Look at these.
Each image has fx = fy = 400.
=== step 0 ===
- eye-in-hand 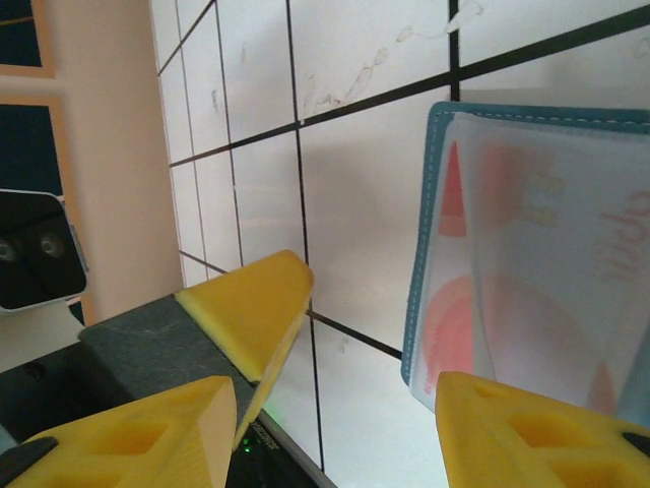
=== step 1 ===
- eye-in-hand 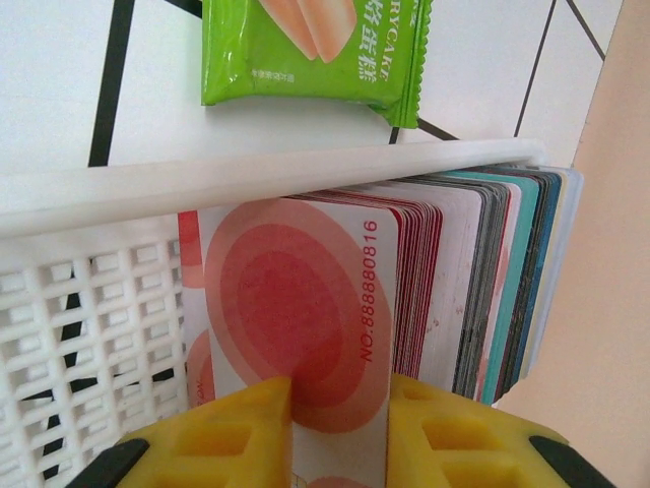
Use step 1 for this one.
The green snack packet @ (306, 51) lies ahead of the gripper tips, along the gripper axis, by 49 mm.
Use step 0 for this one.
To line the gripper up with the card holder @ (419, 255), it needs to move 31 mm right.
